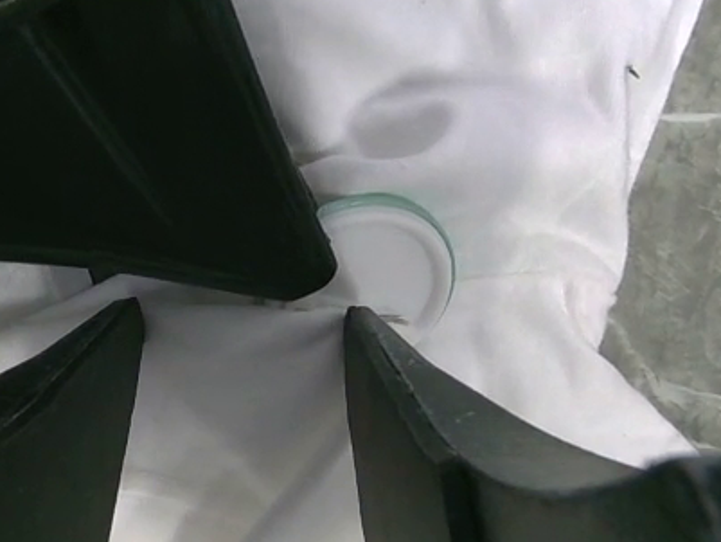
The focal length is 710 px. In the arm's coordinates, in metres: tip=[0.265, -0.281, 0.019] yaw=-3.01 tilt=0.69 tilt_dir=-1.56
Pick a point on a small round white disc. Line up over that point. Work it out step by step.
Small round white disc: at (389, 260)
Where the gripper would land: (240, 317)
Offset right in the picture ≈ 0.031 m
Offset up in the picture ≈ 0.013 m
Picture right, in the arm's axes = (cos(yaw), sin(yaw)) = (cos(-3.01), sin(-3.01)) = (-0.991, -0.131)
Picture up, in the arm's axes = (-sin(yaw), cos(yaw)) = (0.131, -0.991)
Move = offset right · picture right + offset up · picture up = 0.031 · (-0.991, -0.131) + 0.013 · (0.131, -0.991) = (-0.029, -0.017) m
New position = tip + move = (0.265, -0.281) + (-0.029, -0.017) = (0.236, -0.298) m
Length of the move = √((-0.029)² + (-0.017)²) = 0.034 m
Already lined up (within 0.02 m)? 0.034 ≥ 0.02, so no
